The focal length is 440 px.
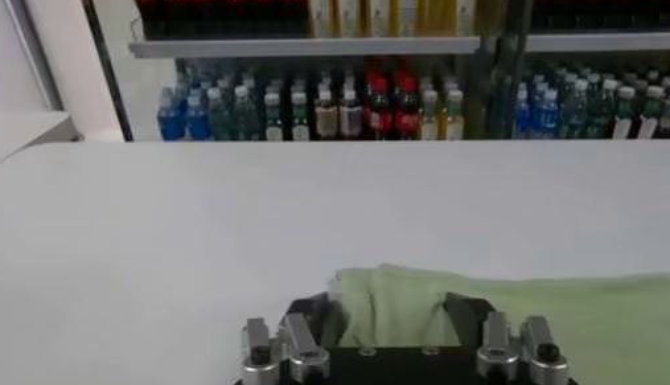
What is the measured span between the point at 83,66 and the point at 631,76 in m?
2.044

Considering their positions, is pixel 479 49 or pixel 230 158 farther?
pixel 479 49

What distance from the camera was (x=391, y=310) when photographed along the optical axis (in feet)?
0.743

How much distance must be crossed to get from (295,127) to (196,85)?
35.9 cm

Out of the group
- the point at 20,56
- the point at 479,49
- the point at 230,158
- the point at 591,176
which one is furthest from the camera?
the point at 20,56

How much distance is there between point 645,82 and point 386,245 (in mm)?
1330

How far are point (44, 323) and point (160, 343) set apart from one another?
0.067 metres

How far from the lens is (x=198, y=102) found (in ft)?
4.057

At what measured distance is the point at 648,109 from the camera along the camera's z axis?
1.164 meters

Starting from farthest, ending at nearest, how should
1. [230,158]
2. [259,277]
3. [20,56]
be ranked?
[20,56], [230,158], [259,277]

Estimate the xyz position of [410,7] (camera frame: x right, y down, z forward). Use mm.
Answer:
(191, -464, 1094)

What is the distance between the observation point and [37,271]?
0.269 meters

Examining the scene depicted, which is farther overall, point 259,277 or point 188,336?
point 259,277

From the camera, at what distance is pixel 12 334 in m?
0.230

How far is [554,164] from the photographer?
0.354m

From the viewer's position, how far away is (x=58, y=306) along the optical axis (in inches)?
9.62

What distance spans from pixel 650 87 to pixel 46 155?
1.410 m

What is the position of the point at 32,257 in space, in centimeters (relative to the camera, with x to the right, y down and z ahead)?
(-18.7, 4.0, 28.0)

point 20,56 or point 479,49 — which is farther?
point 20,56

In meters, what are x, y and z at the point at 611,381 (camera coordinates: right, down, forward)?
(0.126, 0.086, 0.186)

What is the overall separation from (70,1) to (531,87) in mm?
1738

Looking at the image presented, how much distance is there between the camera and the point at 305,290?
0.806 ft

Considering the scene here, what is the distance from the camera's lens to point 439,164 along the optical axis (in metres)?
0.359
